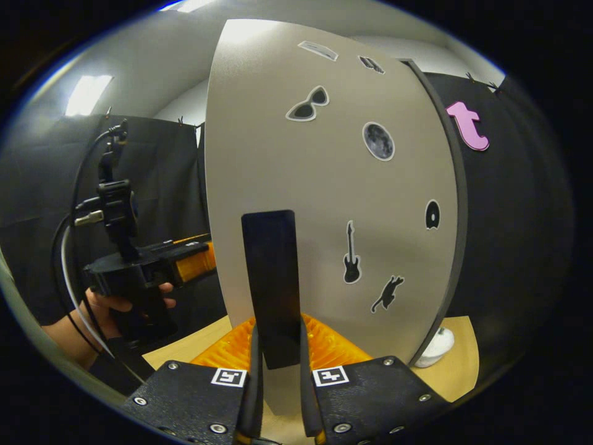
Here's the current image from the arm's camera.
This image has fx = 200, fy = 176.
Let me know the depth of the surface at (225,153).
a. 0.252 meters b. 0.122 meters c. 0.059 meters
b
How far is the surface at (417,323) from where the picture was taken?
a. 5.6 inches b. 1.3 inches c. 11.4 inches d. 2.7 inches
a
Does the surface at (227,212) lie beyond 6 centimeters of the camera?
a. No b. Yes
b
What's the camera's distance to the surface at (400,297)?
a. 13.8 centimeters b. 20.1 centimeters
a
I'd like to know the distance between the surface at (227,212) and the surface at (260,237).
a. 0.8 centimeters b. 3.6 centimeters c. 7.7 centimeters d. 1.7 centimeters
b
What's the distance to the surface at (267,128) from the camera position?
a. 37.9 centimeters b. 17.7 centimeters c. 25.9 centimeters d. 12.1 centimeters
d
